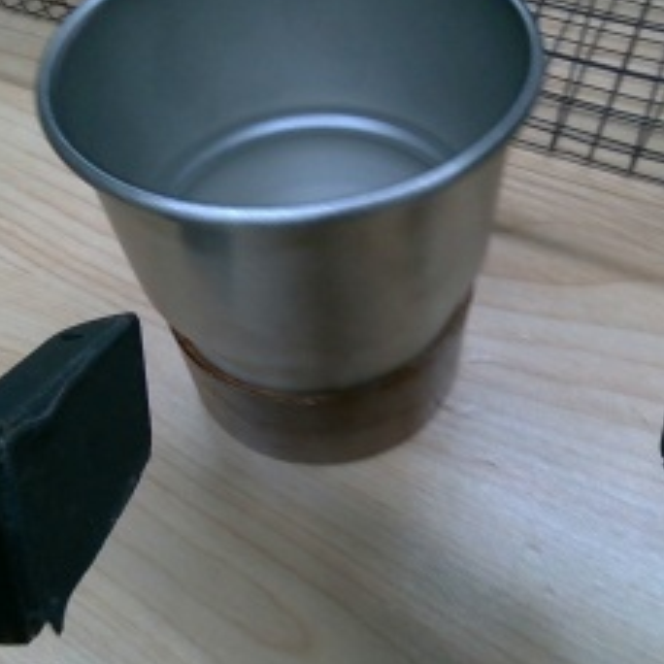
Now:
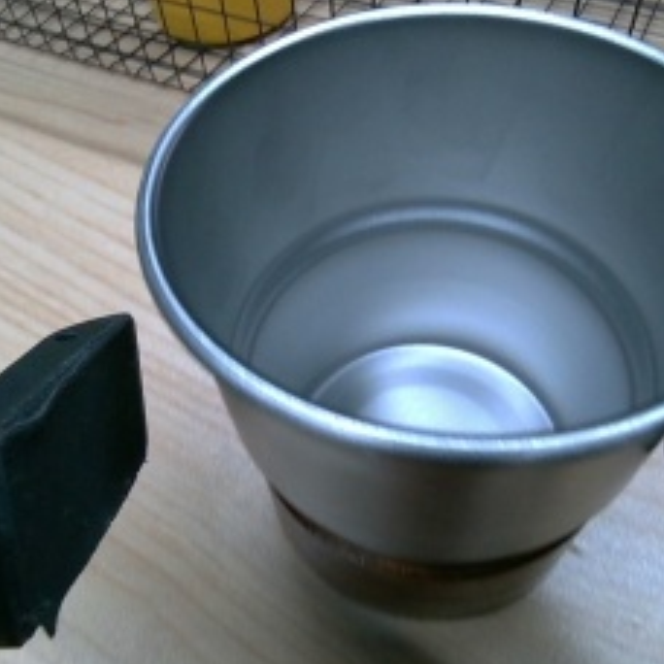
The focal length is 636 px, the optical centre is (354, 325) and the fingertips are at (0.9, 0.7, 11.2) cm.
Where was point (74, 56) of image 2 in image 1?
[25, 9]
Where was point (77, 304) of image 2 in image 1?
[25, 223]
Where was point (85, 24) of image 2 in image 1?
out of view
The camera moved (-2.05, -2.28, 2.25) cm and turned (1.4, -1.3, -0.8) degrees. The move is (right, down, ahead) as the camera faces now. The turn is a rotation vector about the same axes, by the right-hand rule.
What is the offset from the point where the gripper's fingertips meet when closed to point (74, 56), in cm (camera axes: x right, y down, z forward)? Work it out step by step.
Match in image 1: (25, 9)
Lens distortion: small, but the parallax is too slight for a reliable depth
Depth ≈ 25.4 cm
Right of the camera ≈ -11.3 cm
Down from the camera ≈ -10.9 cm
Offset = (right, down, depth) − fingertips = (-11.3, -10.9, 25.4) − (0.9, 0.7, 11.2) = (-12.2, -11.6, 14.2) cm
If I closed now, would that point be between the fingertips? no
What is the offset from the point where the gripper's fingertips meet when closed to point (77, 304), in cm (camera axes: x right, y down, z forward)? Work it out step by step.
Match in image 1: (25, 223)
Lens distortion: small
Corrected for the turn = (25, 223) rotated by (-1.4, 1.3, 0.8) degrees = (46, 236)
Parallax in y = 236 − 304 = -68 px
Pixels from centre = 236 − 325 = -89 px
Depth = (focal length × move down − pixels from centre × move ahead) ÷ parallax = (636 × (-2.28) − (-89) × 2.25) ÷ (-68) = (-1450.08 − (-200.25)) ÷ (-68) = -1249.83 ÷ (-68) = 18.4 cm
Right of the camera = (x − centre x) × depth ÷ focal length = (77 − 354) × 18.4 ÷ 636 = -8.0 cm
Down from the camera = (y − centre y) × depth ÷ focal length = (304 − 325) × 18.4 ÷ 636 = -0.6 cm
Offset = (right, down, depth) − fingertips = (-8.0, -0.6, 18.4) − (0.9, 0.7, 11.2) = (-8.9, -1.3, 7.2) cm
If I closed now, would that point be between the fingertips? no
